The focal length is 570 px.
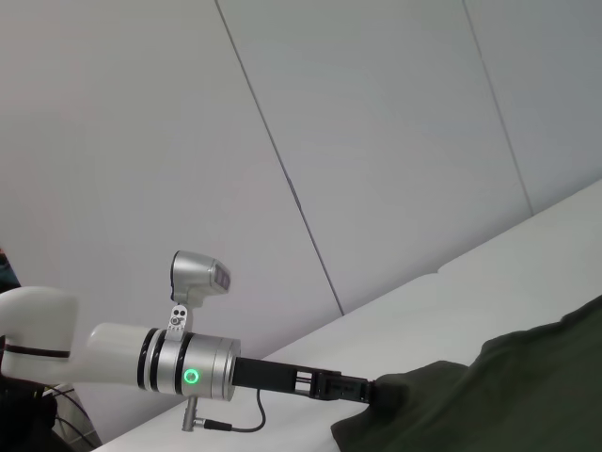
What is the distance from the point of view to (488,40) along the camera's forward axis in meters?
0.95

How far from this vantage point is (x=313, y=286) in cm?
89.6

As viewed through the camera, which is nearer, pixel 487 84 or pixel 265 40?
pixel 265 40

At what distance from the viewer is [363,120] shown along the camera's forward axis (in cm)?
89.5

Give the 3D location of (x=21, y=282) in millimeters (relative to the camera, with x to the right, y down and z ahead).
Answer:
(-384, 72, 774)

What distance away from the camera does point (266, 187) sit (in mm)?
856

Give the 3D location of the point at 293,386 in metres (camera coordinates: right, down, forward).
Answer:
(-0.012, 0.147, 0.533)

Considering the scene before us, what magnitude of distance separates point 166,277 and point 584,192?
2.349ft

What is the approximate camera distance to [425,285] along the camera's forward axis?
0.88 metres

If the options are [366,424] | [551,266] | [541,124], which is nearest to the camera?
[366,424]

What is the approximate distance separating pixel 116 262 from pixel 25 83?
26.0cm

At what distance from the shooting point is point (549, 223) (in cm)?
91.8

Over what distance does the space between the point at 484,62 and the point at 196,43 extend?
1.558 ft

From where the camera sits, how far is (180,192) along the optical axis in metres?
0.82

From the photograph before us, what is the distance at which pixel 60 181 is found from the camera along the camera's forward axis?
76.9 cm

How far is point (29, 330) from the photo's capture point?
0.49 metres

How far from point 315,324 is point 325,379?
1.179 feet

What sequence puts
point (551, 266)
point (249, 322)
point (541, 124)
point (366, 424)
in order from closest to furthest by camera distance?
point (366, 424) < point (551, 266) < point (249, 322) < point (541, 124)

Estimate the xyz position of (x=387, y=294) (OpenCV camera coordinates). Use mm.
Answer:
(129, 105, 913)

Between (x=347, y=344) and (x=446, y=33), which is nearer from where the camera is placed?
(x=347, y=344)

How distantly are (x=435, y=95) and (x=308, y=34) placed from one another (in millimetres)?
233

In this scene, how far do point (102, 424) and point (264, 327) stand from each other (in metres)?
0.27
